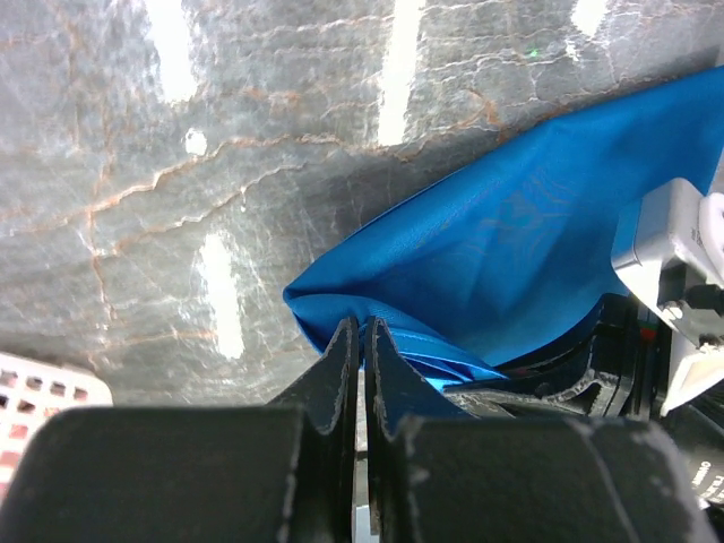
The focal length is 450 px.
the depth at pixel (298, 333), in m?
0.252 m

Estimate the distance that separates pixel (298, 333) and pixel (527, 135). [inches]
6.1 in

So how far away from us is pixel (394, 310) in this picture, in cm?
18.5 cm

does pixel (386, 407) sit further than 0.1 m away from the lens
Nope

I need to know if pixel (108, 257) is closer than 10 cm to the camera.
Nope

